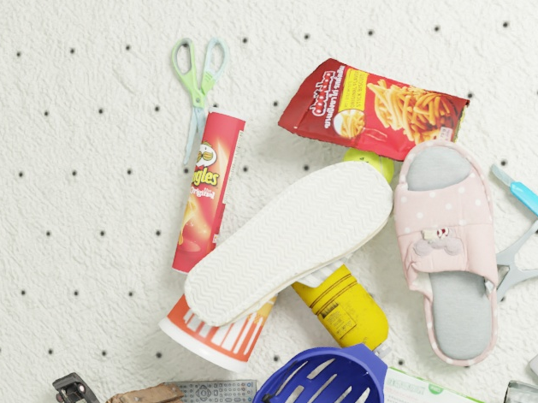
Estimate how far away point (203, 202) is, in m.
0.993
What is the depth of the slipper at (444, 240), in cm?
91.1
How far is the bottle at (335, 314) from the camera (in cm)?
97.9
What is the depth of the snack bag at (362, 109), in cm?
95.0
